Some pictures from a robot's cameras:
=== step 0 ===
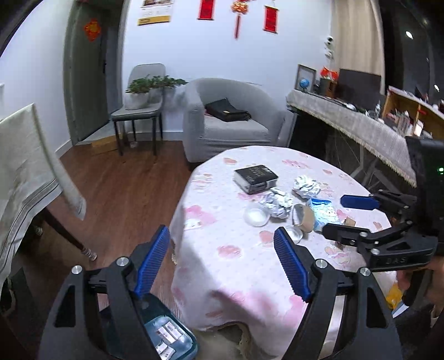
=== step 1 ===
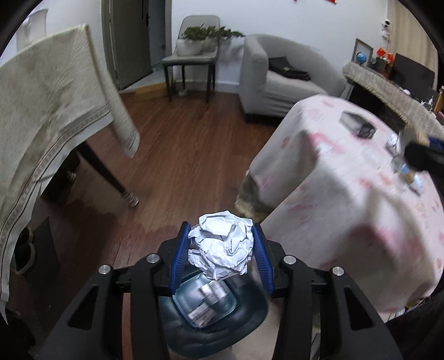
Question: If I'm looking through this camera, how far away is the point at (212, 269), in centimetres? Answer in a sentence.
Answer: Along the camera's viewing axis, the point at (212, 269) is 9.6 cm out.

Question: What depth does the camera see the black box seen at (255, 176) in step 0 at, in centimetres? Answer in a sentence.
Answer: Measured from the camera, the black box seen at (255, 176) in step 0 is 30.3 cm away.

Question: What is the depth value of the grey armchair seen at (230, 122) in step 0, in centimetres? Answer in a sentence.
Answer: The grey armchair seen at (230, 122) in step 0 has a depth from the camera of 119.1 cm.

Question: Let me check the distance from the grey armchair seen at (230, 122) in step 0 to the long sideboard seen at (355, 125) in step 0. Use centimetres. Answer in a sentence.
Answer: The segment joining the grey armchair seen at (230, 122) in step 0 and the long sideboard seen at (355, 125) in step 0 has a length of 88.4 cm.

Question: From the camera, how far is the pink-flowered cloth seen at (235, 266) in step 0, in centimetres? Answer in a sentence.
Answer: The pink-flowered cloth seen at (235, 266) in step 0 is at a depth of 18.7 cm.

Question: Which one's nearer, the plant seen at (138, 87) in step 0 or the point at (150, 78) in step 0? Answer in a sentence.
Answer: Depth-wise, of the plant seen at (138, 87) in step 0 and the point at (150, 78) in step 0, the nearer is the plant seen at (138, 87) in step 0.

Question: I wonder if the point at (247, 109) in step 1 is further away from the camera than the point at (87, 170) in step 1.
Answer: Yes.

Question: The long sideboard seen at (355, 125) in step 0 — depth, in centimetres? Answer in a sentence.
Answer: The camera depth at the long sideboard seen at (355, 125) in step 0 is 77.6 cm.

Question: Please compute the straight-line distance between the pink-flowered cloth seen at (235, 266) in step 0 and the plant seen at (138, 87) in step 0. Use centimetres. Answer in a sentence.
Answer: The plant seen at (138, 87) in step 0 lies at a distance from the pink-flowered cloth seen at (235, 266) in step 0 of about 131.2 cm.

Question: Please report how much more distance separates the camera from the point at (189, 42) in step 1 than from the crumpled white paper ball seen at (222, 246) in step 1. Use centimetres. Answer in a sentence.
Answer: Taking the crumpled white paper ball seen at (222, 246) in step 1 as the reference, the point at (189, 42) in step 1 is farther away by 79.8 cm.

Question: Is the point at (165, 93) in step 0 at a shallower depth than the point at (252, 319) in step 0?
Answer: No.

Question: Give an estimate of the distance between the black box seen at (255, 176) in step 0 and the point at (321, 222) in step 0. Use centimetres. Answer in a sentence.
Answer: Between the black box seen at (255, 176) in step 0 and the point at (321, 222) in step 0, the distance is 14.1 cm.

